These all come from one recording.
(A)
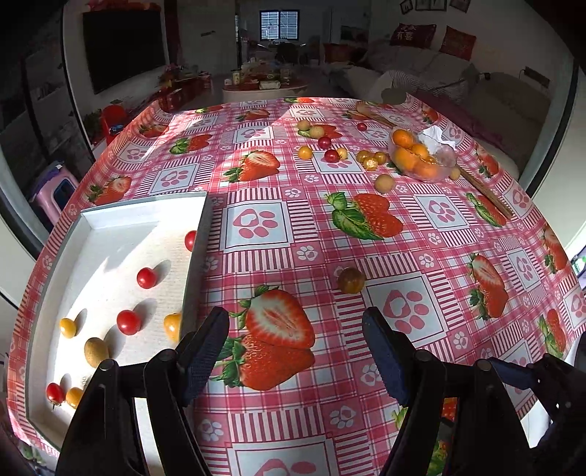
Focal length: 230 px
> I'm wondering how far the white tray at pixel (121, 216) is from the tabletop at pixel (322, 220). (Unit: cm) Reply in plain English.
The distance of the tabletop at pixel (322, 220) from the white tray at pixel (121, 216) is about 25.4cm.
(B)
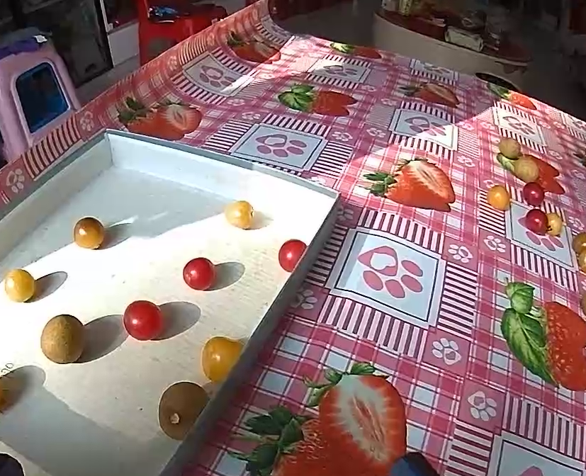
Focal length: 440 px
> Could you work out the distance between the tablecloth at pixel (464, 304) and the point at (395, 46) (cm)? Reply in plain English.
The distance from the tablecloth at pixel (464, 304) to the point at (395, 46) is 173.7cm.
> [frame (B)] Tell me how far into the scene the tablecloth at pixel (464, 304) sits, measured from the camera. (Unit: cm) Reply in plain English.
Looking through the camera, the tablecloth at pixel (464, 304) is about 27.9cm away.
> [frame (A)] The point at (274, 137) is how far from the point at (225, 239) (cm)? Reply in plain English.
Measured in 3D, the distance from the point at (225, 239) to the point at (274, 137) is 24.4cm.
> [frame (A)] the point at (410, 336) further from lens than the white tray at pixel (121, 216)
No
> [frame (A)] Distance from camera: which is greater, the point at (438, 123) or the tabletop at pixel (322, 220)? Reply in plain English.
Between the tabletop at pixel (322, 220) and the point at (438, 123), the one that lies farther from the camera is the point at (438, 123).
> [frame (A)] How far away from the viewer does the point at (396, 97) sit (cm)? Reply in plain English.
The distance from the camera to the point at (396, 97) is 106.0cm.
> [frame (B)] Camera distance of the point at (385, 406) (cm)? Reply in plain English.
Seen from the camera, the point at (385, 406) lies at a depth of 21.8cm.
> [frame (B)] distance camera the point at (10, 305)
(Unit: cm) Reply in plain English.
The point at (10, 305) appears at a camera distance of 23.7cm.
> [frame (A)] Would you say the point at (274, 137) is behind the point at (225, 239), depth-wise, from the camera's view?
Yes
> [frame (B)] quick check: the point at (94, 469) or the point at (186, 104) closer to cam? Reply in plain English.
Between the point at (186, 104) and the point at (94, 469), the nearer to the camera turns out to be the point at (94, 469).
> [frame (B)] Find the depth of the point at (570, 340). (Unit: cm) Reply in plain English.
The camera is separated from the point at (570, 340) by 26.5cm.
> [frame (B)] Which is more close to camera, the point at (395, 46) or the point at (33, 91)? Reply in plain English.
Comparing the point at (395, 46) with the point at (33, 91), the nearer to the camera is the point at (33, 91).
